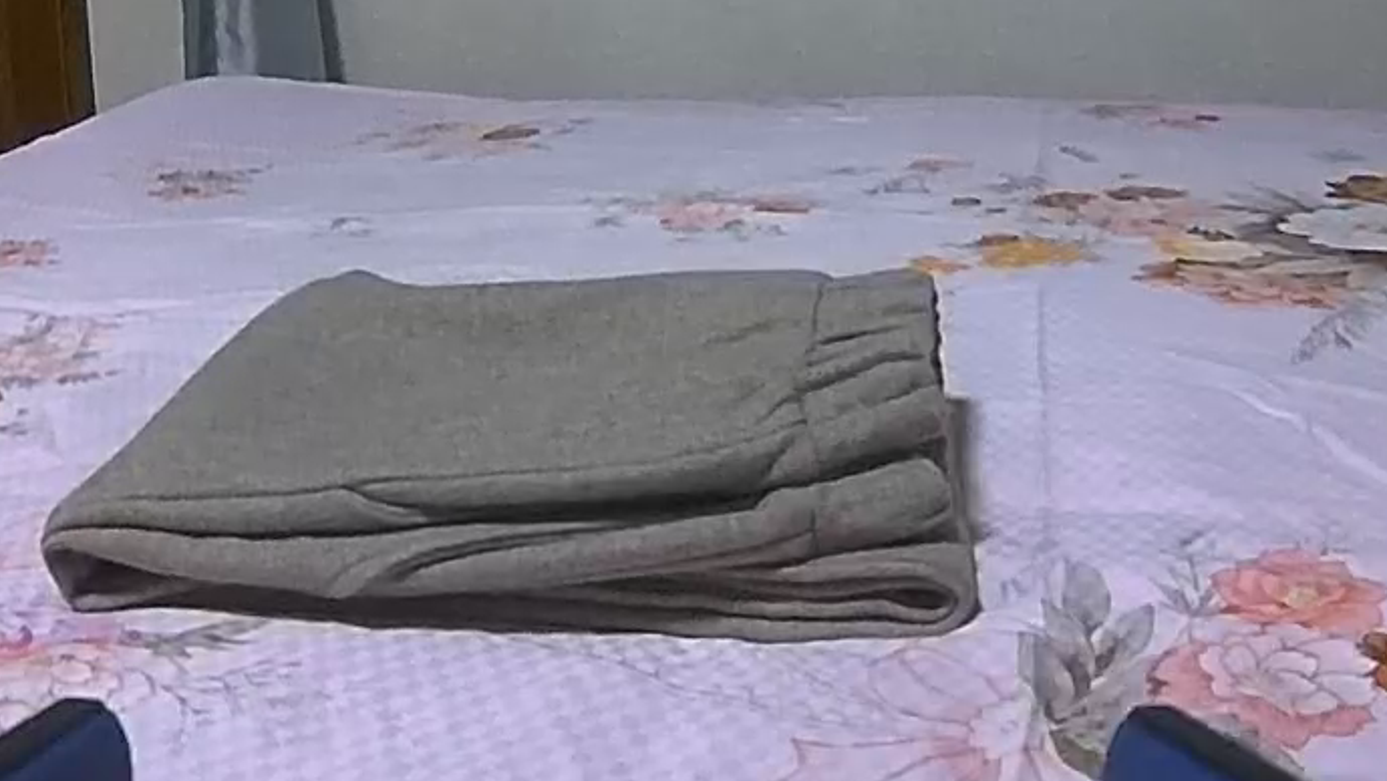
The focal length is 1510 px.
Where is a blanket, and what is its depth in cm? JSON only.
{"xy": [576, 453], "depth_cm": 48.4}
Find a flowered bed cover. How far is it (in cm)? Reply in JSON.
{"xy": [1369, 443], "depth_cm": 55.8}
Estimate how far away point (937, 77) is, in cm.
190.2
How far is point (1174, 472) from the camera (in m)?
0.544
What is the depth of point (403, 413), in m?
0.533
